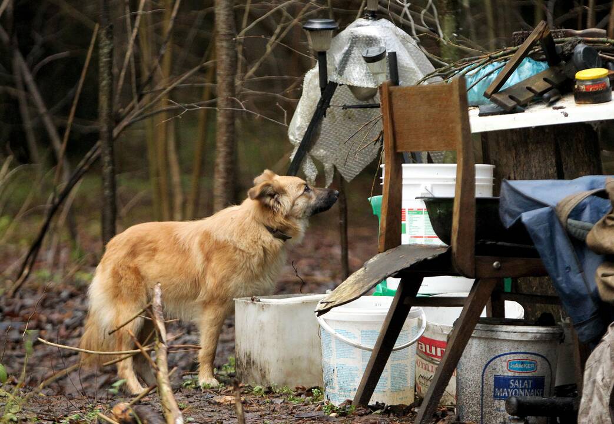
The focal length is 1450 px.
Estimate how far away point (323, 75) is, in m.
10.687
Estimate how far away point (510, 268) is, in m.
6.246
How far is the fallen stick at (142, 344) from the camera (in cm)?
513.7
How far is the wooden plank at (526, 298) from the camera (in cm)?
687.1
